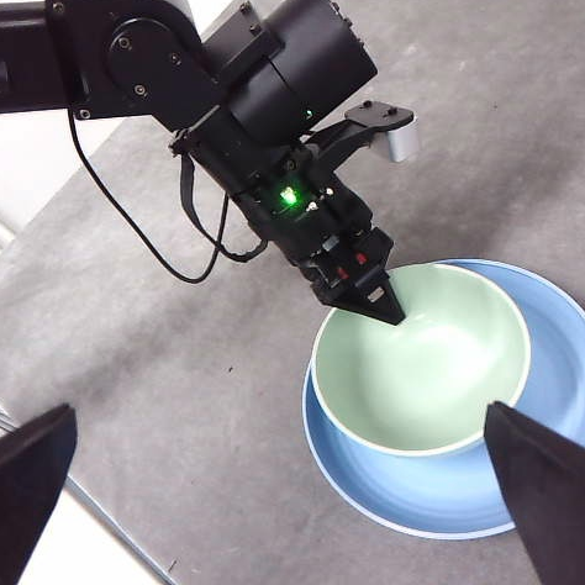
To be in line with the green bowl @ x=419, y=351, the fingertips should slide 3.8 in to the right.
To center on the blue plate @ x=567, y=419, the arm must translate right.
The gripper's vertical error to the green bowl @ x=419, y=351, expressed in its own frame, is 4.4 in down.
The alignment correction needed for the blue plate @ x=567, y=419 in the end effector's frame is 6.9 in to the right and 5.0 in down.
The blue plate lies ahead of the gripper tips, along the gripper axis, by 7.3 in.
